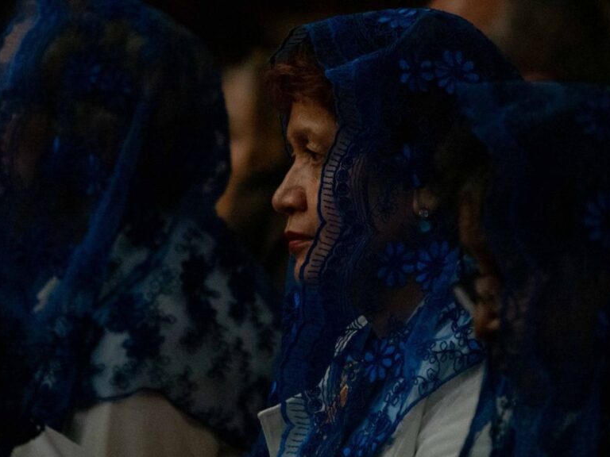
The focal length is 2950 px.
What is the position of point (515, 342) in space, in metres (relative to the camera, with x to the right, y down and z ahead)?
(0.27, 0.15, 3.85)

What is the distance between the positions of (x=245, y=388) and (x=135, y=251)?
400mm

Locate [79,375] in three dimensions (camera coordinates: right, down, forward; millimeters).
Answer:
(-492, 321, 6436)

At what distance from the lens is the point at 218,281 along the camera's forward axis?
22.3 feet

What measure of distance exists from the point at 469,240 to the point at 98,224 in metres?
2.65

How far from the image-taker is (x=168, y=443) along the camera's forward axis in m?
6.40

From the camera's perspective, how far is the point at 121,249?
22.0ft

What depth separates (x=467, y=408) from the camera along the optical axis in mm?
4521

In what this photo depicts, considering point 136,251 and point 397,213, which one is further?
point 136,251

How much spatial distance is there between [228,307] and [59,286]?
15.5 inches

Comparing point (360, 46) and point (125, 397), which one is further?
point (125, 397)

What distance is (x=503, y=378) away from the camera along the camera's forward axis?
392 centimetres

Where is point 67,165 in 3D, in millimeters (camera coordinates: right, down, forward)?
(-550, -146, 6839)

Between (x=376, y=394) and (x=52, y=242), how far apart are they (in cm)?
207

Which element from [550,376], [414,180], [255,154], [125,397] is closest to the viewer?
[550,376]

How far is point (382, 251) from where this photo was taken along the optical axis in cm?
491

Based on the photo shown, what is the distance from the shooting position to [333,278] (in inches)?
196

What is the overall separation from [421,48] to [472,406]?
2.35 ft

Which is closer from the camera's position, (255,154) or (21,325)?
(21,325)

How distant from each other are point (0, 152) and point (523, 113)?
313 centimetres

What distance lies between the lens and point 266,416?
17.9 ft

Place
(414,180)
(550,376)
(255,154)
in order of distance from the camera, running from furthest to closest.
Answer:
(255,154) → (414,180) → (550,376)

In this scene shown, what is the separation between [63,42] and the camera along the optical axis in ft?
22.9
